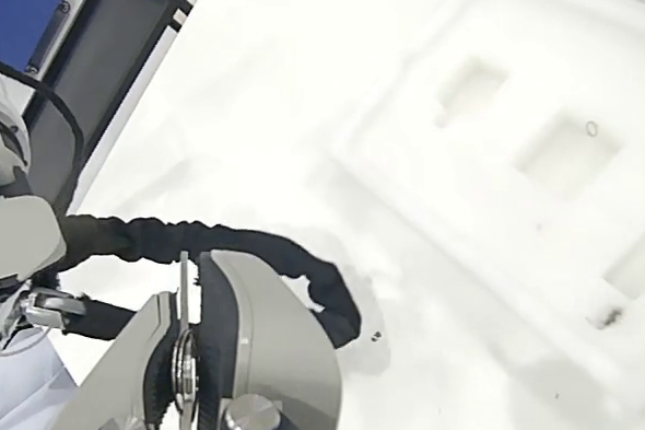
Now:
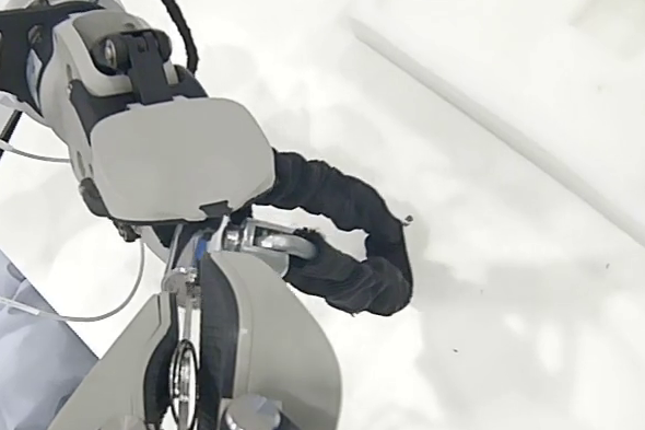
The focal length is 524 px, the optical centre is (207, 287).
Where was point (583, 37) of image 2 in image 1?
[527, 179]
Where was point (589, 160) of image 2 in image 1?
[528, 294]
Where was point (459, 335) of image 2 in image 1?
out of view
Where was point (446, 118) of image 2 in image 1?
[413, 245]
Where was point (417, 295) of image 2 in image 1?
[380, 409]
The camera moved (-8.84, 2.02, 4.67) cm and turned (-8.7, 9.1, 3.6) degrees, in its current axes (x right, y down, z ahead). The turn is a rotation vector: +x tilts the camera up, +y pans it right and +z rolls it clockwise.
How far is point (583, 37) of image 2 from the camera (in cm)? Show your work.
Match in image 1: (527, 179)
Lens distortion: too large to triangulate
Depth by eye ~ 33.2 cm
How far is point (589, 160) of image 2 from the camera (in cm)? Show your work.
Match in image 1: (528, 294)
Lens distortion: too large to triangulate
Depth by eye ~ 32.4 cm
